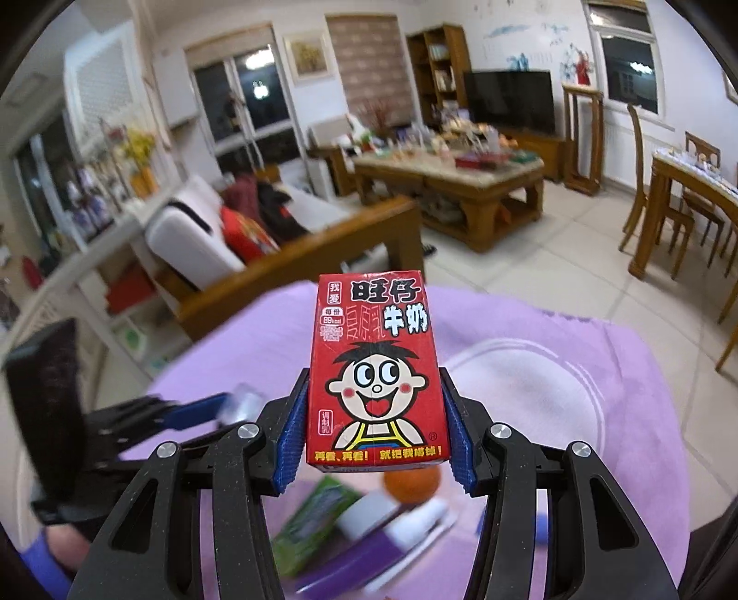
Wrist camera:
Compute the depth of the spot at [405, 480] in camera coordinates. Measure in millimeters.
about 163 millimeters

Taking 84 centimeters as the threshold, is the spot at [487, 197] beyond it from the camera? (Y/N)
Y

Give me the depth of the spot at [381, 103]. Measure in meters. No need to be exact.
about 3.38 meters

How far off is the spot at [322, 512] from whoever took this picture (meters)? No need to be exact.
about 0.17 meters

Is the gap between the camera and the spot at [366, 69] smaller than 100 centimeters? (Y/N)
N

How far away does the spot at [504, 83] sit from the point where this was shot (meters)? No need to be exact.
about 2.34 meters

